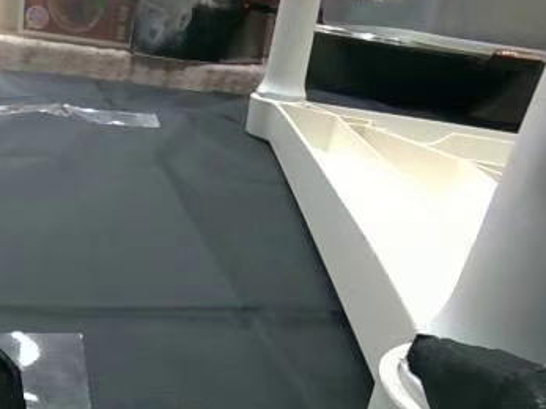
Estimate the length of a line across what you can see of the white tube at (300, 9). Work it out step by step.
Physical span ≈ 3.4 cm
Opposite edges: (278, 5), (317, 12)
Span in the image = sqrt((317 - 278)^2 + (12 - 5)^2) = 40 px
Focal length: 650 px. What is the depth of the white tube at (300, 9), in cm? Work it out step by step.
Distance from the camera = focal length * physical span / span in the image = 650 * 3.4 / 40 = 55.2 cm
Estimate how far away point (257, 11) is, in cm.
117.7
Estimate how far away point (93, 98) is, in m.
0.644
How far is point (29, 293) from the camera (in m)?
0.272
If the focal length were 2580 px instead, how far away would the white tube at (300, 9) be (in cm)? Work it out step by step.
Distance from the camera = focal length * physical span / span in the image = 2580 * 3.4 / 40 = 219.3 cm
